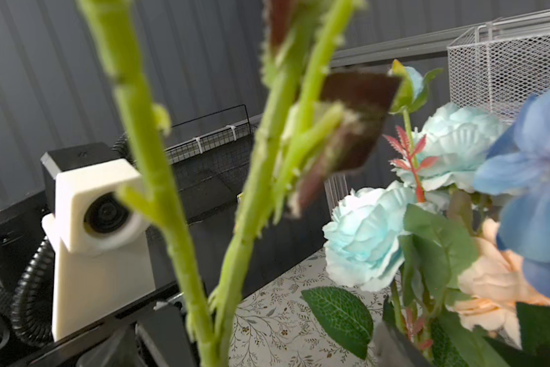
<question>How far do the fingertips need to slide left or right to match up with the big green leaf at pixel column 343, row 316? Roughly is fine. Tell me briefly.</question>
<answer>0.05 m to the right, more or less.</answer>
<question>Tell me whether the jaws would still fall short of the big green leaf at pixel column 343, row 316 once pushed 0.1 m along their axis. Reply YES or NO.</question>
<answer>NO</answer>
